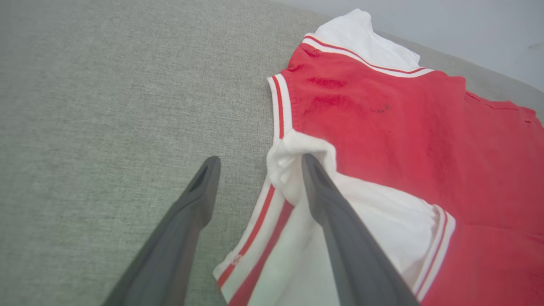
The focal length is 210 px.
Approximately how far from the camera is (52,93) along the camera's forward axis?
137mm

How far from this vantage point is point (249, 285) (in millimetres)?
113

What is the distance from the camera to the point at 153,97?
15.3 centimetres

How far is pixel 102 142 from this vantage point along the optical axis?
130 millimetres

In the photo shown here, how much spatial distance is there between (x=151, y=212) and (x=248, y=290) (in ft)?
0.23

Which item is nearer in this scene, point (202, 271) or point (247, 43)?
point (202, 271)

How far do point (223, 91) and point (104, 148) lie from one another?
9.2 centimetres

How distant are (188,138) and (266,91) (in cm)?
7.8

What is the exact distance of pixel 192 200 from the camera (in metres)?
0.08

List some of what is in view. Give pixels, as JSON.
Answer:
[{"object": "bunched white sleeve", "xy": [293, 170]}]

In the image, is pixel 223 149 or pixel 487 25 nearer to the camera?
pixel 223 149

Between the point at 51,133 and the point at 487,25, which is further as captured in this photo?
the point at 487,25

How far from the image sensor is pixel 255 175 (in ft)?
0.47

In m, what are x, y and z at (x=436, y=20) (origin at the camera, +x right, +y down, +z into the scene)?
(0.382, -0.309, 0.457)

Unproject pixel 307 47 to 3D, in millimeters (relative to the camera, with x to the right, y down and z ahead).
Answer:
(36, -108, 209)

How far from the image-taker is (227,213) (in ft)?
0.42

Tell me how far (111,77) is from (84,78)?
0.060 ft

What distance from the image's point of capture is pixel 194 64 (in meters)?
0.18
